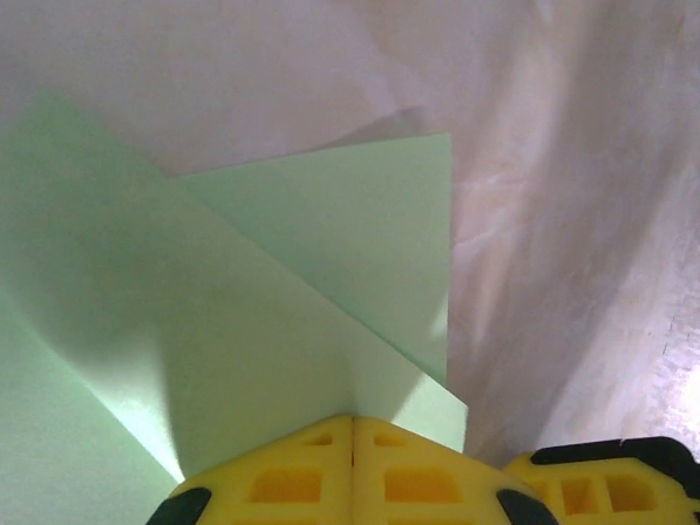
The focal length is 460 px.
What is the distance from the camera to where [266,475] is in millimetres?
70

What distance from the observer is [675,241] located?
0.205m

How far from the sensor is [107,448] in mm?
63

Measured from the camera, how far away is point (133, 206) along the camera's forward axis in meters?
0.059

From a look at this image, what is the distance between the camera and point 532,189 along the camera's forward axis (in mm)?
119

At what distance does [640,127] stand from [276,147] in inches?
5.46

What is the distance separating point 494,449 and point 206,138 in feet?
0.400

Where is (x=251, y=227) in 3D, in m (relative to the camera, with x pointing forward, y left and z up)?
(0.070, 0.015, 0.005)

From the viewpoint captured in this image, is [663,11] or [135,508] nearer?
[135,508]

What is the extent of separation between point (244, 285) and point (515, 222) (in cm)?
7.5

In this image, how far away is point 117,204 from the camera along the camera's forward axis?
2.26 inches

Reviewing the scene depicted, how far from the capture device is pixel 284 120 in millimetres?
70

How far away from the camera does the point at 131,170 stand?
5.7cm

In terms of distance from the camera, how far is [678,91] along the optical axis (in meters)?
0.167

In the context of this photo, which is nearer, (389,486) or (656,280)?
(389,486)

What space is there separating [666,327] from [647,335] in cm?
2.6

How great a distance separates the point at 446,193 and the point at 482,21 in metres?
0.035

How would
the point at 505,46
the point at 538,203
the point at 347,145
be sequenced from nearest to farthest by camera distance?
1. the point at 347,145
2. the point at 505,46
3. the point at 538,203

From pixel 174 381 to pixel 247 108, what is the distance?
41 millimetres

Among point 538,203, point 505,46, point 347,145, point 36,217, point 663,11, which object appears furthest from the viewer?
point 663,11

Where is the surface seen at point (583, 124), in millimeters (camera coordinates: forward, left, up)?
(128, -65, 38)

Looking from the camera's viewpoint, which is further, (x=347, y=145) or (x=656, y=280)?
(x=656, y=280)

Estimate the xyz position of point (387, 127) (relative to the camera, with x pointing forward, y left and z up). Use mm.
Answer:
(83, -7, 24)
